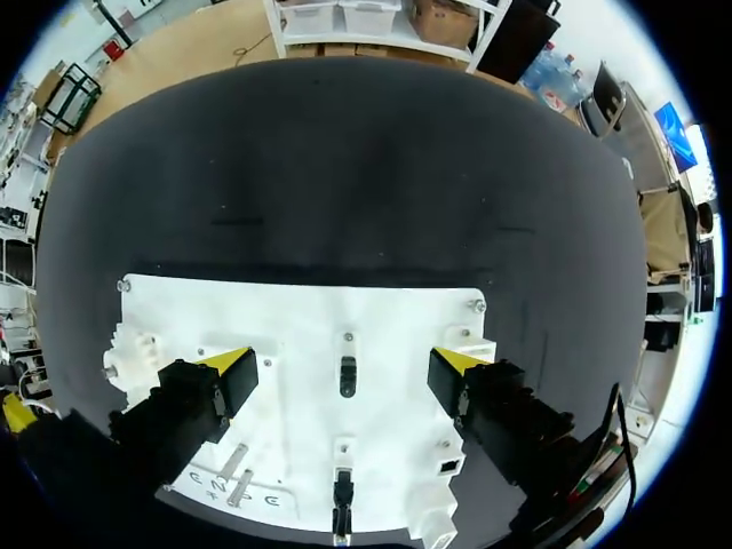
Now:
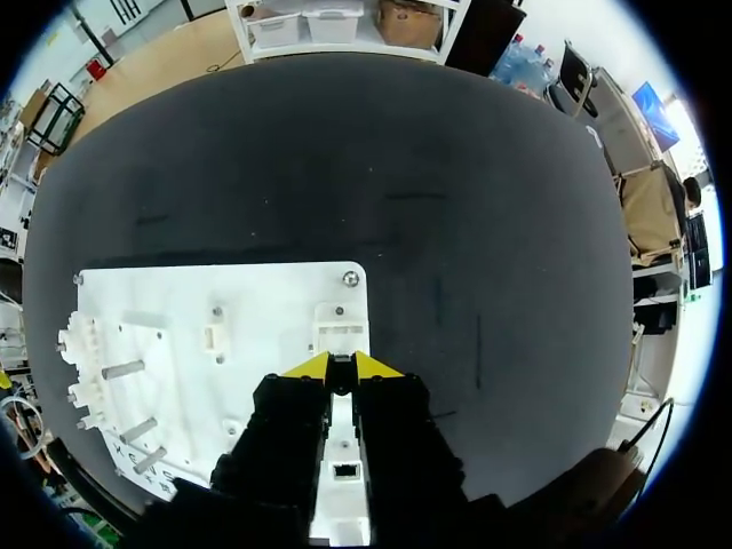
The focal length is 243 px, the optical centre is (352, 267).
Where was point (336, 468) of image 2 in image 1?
[443, 465]
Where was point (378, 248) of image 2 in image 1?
[488, 276]
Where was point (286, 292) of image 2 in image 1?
[420, 316]
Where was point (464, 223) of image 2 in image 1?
[544, 257]
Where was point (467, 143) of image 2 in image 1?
[545, 182]
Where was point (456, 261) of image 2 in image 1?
[538, 289]
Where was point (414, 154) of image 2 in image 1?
[512, 191]
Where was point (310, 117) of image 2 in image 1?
[425, 136]
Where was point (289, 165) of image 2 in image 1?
[414, 187]
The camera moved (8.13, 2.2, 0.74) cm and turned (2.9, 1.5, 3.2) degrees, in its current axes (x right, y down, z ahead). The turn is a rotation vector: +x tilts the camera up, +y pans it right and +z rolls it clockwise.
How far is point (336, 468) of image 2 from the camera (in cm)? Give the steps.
Same point in image 1: (443, 465)
Lens distortion: too large to triangulate
Depth by eye: about 11.2 cm
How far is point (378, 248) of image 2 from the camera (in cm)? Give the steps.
Same point in image 1: (488, 276)
Lens distortion: too large to triangulate
Depth by eye: about 15.3 cm
